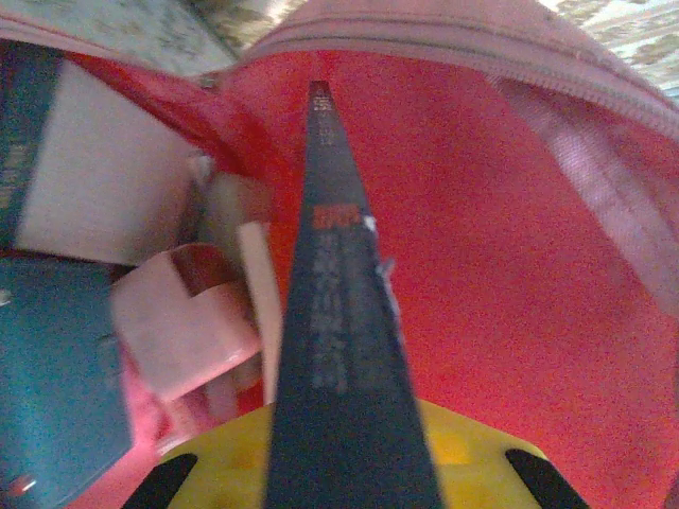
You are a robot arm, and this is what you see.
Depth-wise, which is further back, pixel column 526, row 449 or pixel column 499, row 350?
Pixel column 499, row 350.

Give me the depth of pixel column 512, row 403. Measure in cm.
20 centimeters.

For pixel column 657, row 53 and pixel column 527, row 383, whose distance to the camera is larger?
Pixel column 657, row 53.

